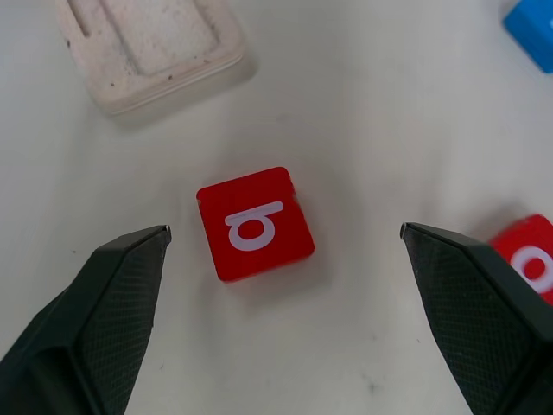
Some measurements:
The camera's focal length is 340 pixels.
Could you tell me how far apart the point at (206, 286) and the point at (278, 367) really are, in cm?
3.4 cm
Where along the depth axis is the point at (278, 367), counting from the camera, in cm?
10.6 cm
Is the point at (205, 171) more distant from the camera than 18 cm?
no
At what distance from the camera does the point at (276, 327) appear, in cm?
10.9 cm
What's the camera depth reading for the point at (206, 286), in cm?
11.0 cm
